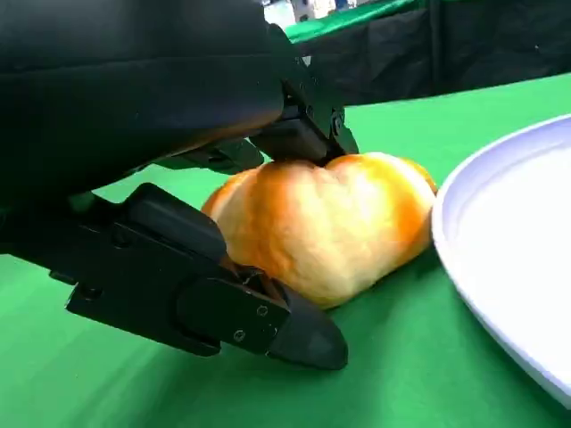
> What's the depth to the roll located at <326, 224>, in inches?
Approximately 4.6 in
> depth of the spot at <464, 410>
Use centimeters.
Approximately 8.5 cm
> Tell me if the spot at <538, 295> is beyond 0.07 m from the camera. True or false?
True
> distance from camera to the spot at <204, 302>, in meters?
Approximately 0.081 m
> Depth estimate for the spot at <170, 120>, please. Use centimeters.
Approximately 6.5 cm
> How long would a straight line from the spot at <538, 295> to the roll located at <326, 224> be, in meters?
Approximately 0.068 m
